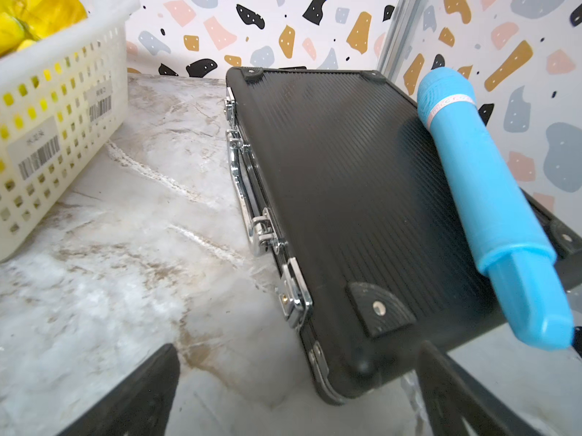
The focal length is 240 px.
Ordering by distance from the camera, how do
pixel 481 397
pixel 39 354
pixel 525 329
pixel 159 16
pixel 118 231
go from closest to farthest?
1. pixel 481 397
2. pixel 525 329
3. pixel 39 354
4. pixel 118 231
5. pixel 159 16

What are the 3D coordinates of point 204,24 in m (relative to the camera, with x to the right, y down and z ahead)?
(-0.124, -0.261, 0.356)

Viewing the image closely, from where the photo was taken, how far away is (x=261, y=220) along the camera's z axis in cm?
16.4

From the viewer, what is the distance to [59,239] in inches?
7.23

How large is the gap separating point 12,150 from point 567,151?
0.423m

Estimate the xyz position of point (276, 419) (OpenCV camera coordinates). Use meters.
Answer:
(-0.007, 0.101, 0.132)

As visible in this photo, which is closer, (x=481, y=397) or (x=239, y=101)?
(x=481, y=397)

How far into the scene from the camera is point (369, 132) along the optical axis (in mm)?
216

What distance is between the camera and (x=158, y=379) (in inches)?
3.28

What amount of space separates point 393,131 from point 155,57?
36.6cm

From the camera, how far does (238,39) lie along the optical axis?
1.231 feet

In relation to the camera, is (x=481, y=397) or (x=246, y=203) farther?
(x=246, y=203)

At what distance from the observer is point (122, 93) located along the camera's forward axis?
0.250 meters

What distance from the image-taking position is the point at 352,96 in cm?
26.2

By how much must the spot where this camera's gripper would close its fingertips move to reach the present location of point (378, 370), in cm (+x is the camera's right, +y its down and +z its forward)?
(3.3, 1.0, 0.7)

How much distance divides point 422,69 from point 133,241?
1.444 ft

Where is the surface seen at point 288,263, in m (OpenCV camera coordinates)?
(-0.001, 0.023, 0.133)

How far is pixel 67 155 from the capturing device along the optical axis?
7.62 inches

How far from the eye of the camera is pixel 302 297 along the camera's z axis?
0.122 metres

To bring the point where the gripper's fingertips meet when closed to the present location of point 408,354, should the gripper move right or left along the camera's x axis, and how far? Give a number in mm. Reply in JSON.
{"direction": "right", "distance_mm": 48}

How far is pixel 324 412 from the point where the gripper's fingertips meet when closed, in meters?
0.067

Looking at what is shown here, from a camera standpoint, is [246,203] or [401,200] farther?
[246,203]

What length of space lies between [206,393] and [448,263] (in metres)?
0.149

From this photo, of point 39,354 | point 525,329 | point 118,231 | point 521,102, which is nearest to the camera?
point 525,329

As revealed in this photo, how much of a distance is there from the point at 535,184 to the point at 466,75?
15.4 centimetres

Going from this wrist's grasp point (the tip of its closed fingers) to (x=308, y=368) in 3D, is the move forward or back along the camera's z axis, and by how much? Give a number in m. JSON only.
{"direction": "forward", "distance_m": 0.053}

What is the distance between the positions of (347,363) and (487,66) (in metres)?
0.354
